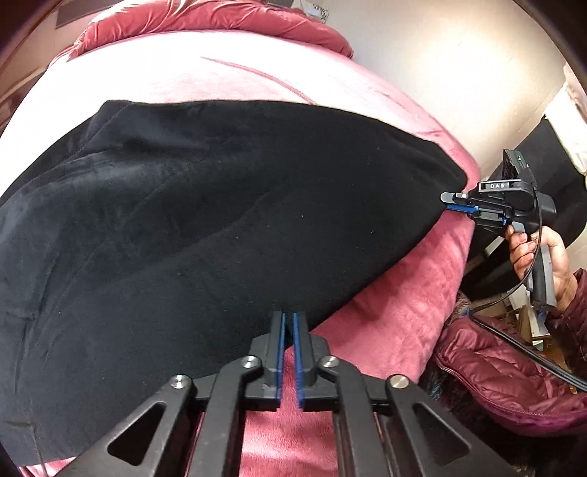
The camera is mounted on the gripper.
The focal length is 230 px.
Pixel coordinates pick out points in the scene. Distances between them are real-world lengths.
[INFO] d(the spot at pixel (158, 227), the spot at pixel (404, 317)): 21.2 cm
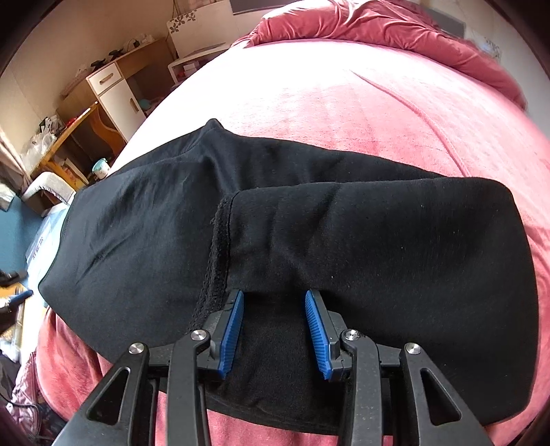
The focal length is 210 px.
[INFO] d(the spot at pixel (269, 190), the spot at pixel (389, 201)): 7.1 cm
